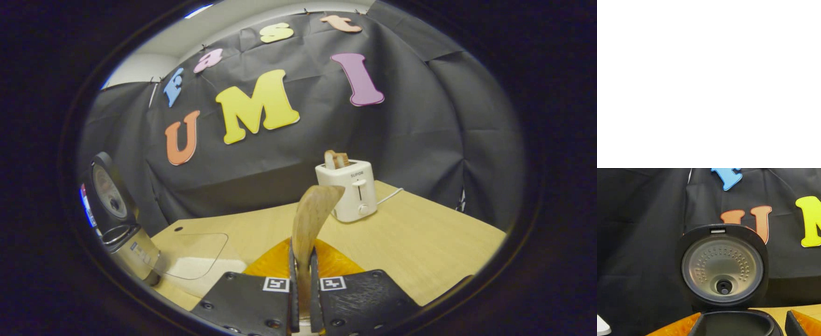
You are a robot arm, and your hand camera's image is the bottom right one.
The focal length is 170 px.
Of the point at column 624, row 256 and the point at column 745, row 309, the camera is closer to the point at column 745, row 309.
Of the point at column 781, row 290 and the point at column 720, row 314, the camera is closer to the point at column 720, row 314.
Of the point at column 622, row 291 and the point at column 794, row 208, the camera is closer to the point at column 794, row 208.
